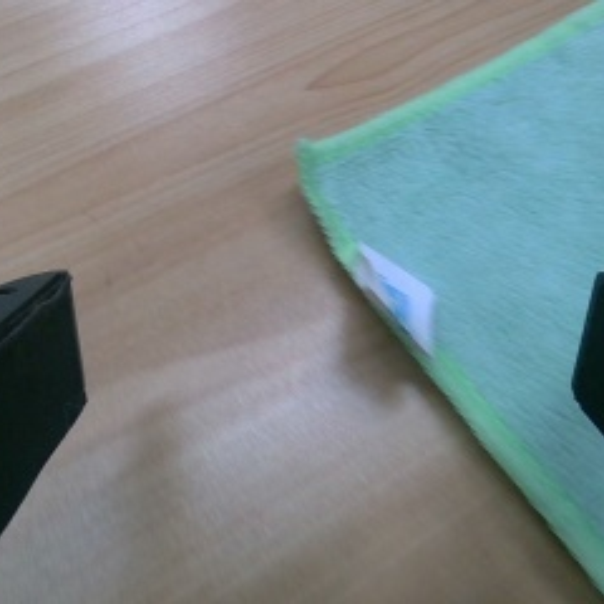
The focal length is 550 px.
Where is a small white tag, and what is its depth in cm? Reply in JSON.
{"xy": [396, 293], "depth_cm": 13.3}
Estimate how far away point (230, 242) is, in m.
0.145
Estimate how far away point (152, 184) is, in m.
0.153
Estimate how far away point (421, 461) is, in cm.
12.1
